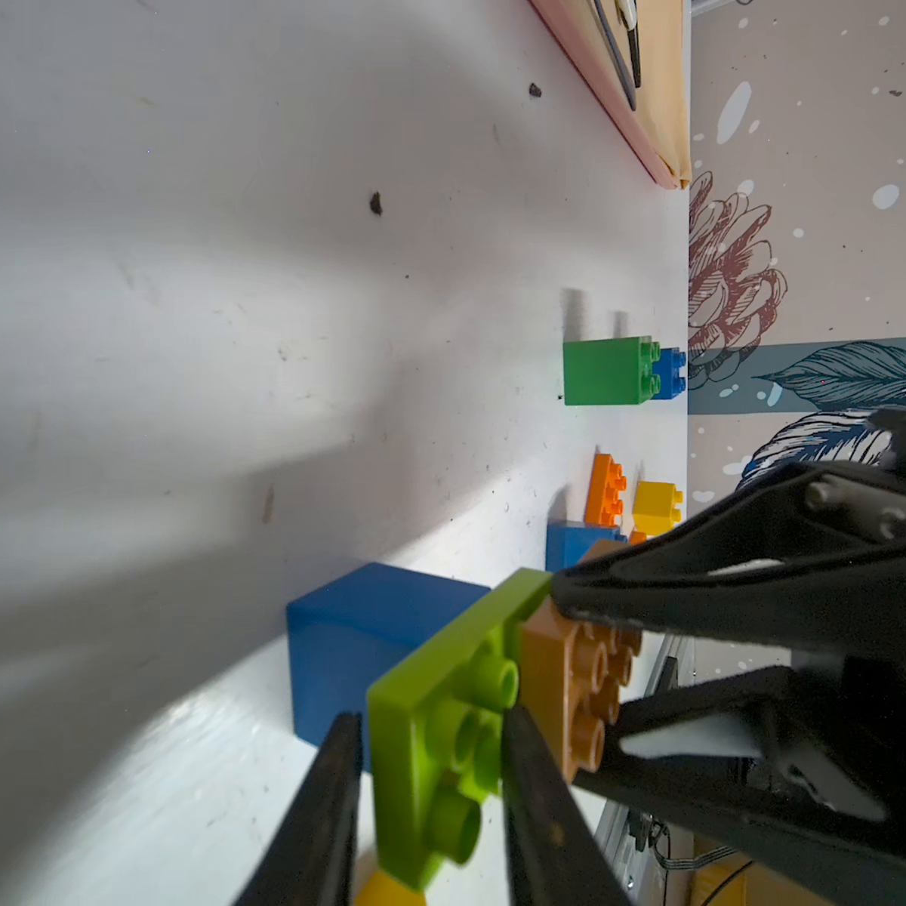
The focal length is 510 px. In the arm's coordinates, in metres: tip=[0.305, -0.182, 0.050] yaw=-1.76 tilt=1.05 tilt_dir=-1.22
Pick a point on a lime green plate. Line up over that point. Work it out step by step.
Lime green plate: at (446, 707)
Spot straight below the gripper: (423, 730)
Offset right in the image ≈ -0.006 m, ignoring height (the point only appears right of the landing spot because of the viewpoint)
Offset up in the image ≈ 0.008 m
Image right, in the arm's axes = (cos(yaw), sin(yaw)) = (cos(-1.76), sin(-1.76)) = (-0.188, -0.982)
Image up, in the arm's axes = (-sin(yaw), cos(yaw)) = (0.982, -0.188)
Move = offset right × image right + offset up × image up = -0.006 × (-0.188, -0.982) + 0.008 × (0.982, -0.188) = (0.009, 0.004) m
New position = tip + move = (0.305, -0.182) + (0.009, 0.004) = (0.314, -0.178) m
Distance to move = √(0.009² + 0.004²) = 0.010 m
Lined up to begin with (within 0.02 m)? 0.010 < 0.02, so yes
